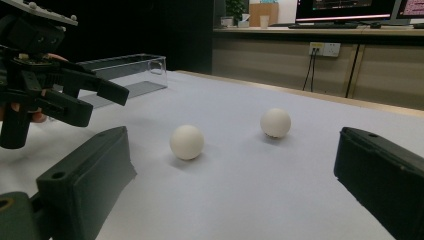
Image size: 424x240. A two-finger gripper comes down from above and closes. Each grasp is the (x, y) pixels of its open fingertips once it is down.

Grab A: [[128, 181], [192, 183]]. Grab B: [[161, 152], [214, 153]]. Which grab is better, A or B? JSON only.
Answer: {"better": "B", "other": "misses"}

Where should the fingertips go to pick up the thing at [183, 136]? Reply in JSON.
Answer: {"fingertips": [[156, 149], [220, 154]]}

